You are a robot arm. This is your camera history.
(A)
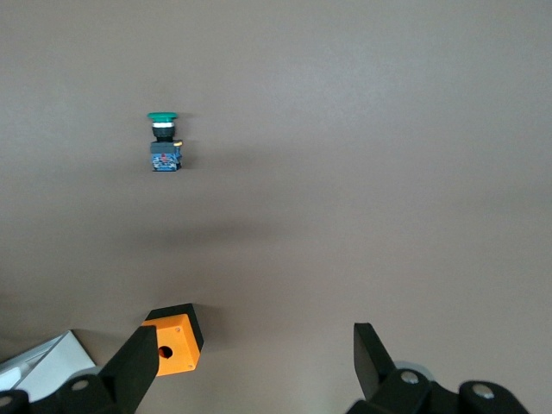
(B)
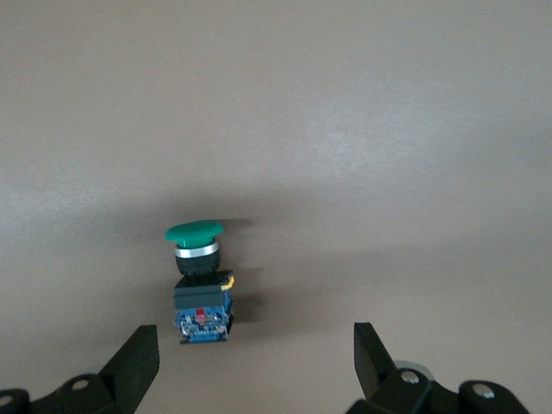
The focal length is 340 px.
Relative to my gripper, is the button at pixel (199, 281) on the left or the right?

Hmm, left.

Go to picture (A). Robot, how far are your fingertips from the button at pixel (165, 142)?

Estimated at 13.9 inches.

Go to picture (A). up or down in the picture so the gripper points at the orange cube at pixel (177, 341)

Move the hand down.

